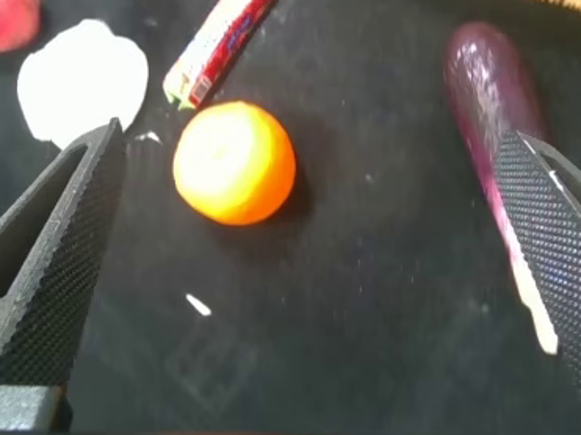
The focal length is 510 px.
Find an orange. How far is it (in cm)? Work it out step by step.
Position in the image: (235, 161)
Edge pixels: (181, 136), (289, 190)
Apparent size = √((289 - 181)² + (190 - 136)²) = 121 px
True size ≈ 7.4 cm
Distance = focal length × true size / apparent size = 510 × 7.4 / 121 = 31.2 cm
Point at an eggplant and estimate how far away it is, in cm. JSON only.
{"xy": [489, 82], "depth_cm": 26.1}
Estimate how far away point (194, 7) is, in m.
0.41
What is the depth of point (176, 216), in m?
0.36
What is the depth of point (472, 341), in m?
0.26
